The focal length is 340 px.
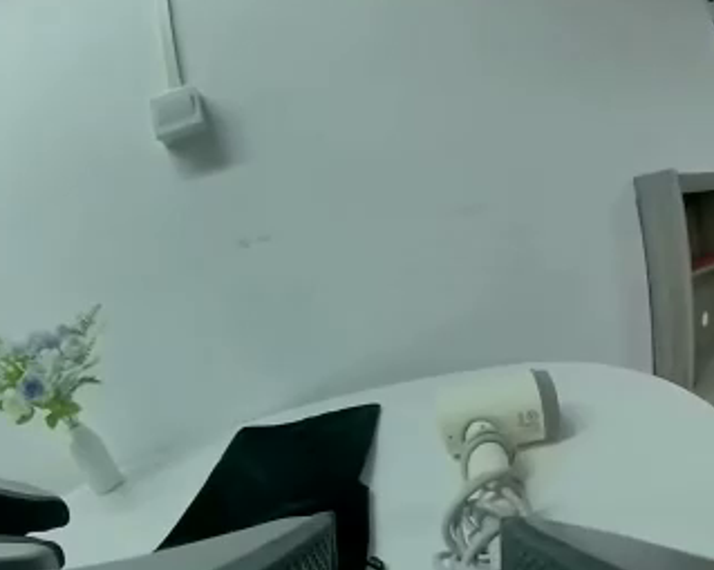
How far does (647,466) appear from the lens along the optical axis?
0.648 ft

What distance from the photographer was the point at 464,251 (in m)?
0.693

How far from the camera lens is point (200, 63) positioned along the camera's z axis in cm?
62.7

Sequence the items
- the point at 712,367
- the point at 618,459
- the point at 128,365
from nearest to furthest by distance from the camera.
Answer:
the point at 618,459
the point at 128,365
the point at 712,367

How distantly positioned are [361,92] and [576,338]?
750mm

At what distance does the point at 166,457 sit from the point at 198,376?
0.564 feet

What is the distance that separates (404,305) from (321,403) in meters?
0.253

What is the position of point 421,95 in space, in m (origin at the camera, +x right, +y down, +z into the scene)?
(0.126, -0.406, 0.684)

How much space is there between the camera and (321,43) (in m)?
0.658

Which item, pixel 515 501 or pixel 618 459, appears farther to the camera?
pixel 618 459

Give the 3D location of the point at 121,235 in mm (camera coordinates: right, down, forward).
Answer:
(-451, -107, 609)

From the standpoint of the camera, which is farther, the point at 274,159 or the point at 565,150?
the point at 565,150

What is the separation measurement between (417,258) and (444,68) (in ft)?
1.420

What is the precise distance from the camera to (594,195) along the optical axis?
74.1 centimetres

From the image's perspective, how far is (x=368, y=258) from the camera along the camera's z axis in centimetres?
66.7

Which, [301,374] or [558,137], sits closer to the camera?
[301,374]

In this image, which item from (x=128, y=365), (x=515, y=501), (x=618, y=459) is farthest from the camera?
(x=128, y=365)

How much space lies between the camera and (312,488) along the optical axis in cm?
31.6

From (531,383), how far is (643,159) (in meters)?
0.931

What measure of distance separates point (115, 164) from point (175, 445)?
56.7cm

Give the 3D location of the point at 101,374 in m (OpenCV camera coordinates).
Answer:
(-0.518, 0.157, 0.597)

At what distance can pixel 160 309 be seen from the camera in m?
0.617

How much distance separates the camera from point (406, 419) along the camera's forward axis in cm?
44.1
